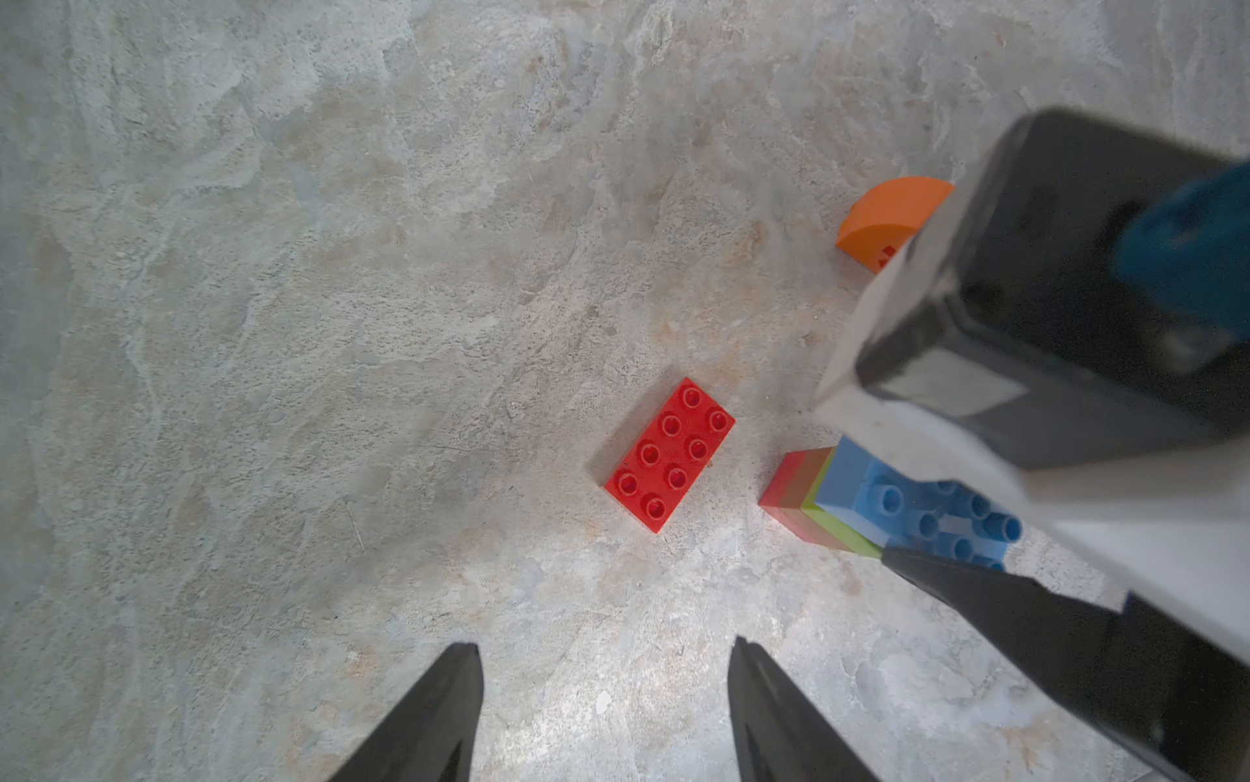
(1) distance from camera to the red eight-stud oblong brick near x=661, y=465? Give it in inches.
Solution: About 7.8 inches from the camera.
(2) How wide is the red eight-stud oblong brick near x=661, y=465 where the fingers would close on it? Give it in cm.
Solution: The red eight-stud oblong brick near x=661, y=465: about 3.1 centimeters.
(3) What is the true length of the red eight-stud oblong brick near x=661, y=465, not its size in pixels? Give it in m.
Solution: Best guess, 0.062 meters.
